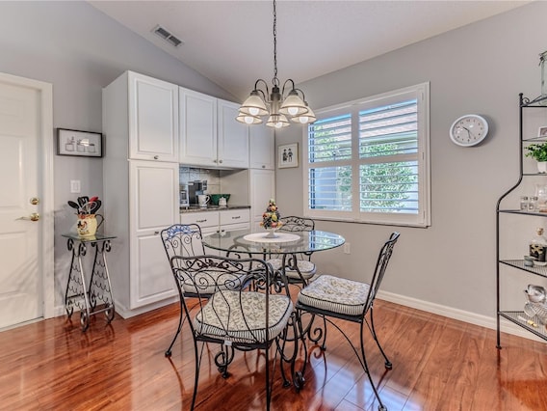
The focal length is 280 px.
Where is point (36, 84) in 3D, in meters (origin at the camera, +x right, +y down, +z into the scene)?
(-2.08, -1.06, 2.51)

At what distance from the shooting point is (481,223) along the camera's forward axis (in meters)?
2.34

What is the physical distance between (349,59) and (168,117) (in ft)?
6.54

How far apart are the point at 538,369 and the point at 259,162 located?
3.14m

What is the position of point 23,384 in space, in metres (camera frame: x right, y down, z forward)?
(-1.50, 1.07, 1.72)

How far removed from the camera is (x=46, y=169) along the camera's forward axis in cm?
257

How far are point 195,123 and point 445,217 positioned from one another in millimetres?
2638

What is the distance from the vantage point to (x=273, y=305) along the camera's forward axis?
5.34ft

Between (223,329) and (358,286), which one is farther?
(358,286)

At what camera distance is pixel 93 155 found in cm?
281

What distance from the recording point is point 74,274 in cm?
277

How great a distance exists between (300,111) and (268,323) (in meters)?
1.32

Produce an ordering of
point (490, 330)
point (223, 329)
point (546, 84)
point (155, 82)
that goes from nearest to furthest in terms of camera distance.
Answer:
point (223, 329) < point (546, 84) < point (490, 330) < point (155, 82)

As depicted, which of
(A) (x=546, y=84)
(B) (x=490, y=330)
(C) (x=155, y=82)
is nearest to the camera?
(A) (x=546, y=84)

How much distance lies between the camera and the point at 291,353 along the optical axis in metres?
2.00

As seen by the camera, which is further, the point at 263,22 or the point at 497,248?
the point at 263,22

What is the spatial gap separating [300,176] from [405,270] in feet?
5.37

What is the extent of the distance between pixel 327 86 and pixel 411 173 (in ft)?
4.75

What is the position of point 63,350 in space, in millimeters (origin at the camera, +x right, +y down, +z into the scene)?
(-1527, 1054, 2079)

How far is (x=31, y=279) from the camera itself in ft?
8.47

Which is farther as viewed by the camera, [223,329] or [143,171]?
[143,171]

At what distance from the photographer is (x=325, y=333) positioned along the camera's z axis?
6.83 feet

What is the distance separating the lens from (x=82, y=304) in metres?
2.79
